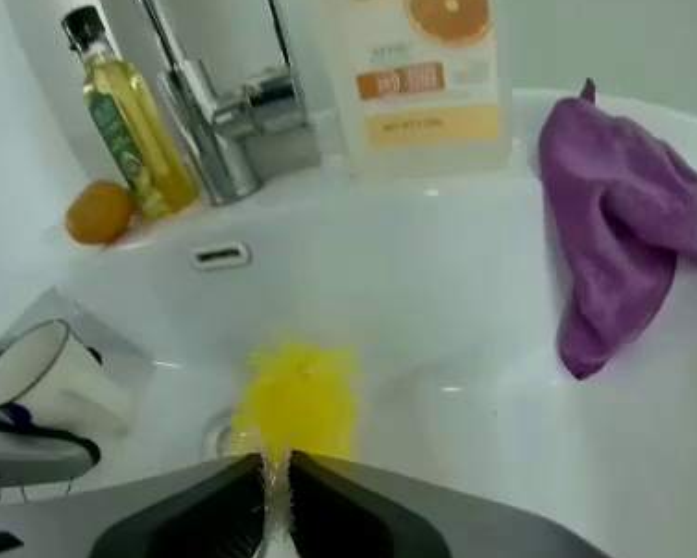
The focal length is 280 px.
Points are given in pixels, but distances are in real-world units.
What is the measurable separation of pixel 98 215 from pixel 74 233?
3.3cm

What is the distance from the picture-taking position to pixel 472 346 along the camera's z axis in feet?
0.58

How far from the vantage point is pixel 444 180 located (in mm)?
152

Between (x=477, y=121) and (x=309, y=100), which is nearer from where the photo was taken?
(x=477, y=121)

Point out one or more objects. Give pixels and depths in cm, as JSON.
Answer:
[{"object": "cup", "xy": [48, 374], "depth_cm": 8.7}]

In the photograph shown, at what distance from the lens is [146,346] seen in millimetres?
259

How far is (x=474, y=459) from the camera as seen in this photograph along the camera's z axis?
6.27 inches

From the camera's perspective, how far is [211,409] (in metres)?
0.21

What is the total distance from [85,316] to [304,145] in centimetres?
33.4

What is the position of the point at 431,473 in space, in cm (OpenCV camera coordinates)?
(6.0, 12.4, 15.8)

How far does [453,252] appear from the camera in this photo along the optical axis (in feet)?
0.51

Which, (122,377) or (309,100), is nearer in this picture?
(309,100)

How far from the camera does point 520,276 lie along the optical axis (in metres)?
0.15

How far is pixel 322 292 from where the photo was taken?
18.4cm

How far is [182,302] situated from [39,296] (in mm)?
250

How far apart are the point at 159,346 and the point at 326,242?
22.9 centimetres

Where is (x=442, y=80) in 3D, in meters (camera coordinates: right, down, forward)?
(0.048, -0.096, 0.124)

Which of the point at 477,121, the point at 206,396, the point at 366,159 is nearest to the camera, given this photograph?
the point at 477,121
